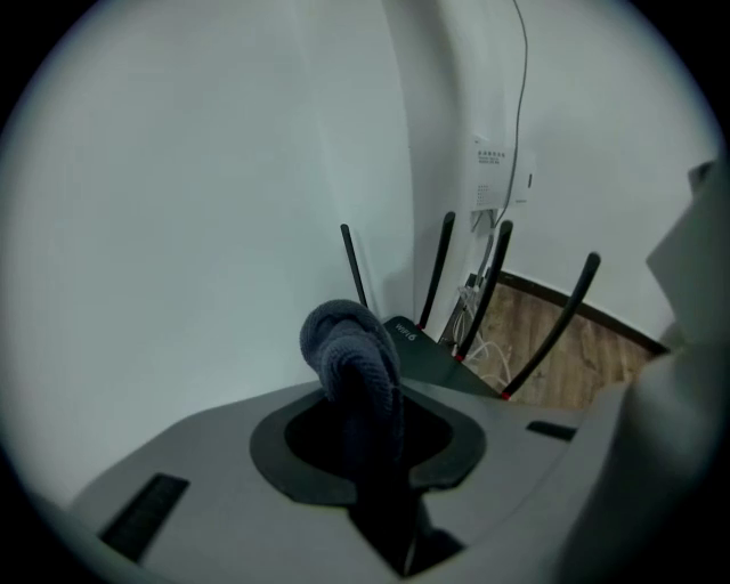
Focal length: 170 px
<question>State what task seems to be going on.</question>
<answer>A dark blue-grey cloth seems to be being put into or pulled out of a dark opening in a grey surface.</answer>
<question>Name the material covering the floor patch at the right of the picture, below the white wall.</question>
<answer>Wood-look flooring</answer>
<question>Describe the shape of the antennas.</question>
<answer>Long, thin rods</answer>
<question>How far is the spot at x=275, y=342 from me, looking through this camera?</question>
<answer>Roughly 22.4 cm.</answer>
<question>The spot at x=308, y=349 vs the spot at x=492, y=371: is the first one farther from the camera?</question>
<answer>No.</answer>
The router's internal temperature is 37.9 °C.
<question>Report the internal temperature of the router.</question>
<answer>The router's internal temperature is 37.9 °C.</answer>
<question>Report the depth value at the cloth at x=351, y=363.</question>
<answer>Roughly 7.6 cm.</answer>
<question>Need the farther of the spot at x=351, y=345 and the spot at x=266, y=222 from the camera.</question>
<answer>The spot at x=266, y=222.</answer>
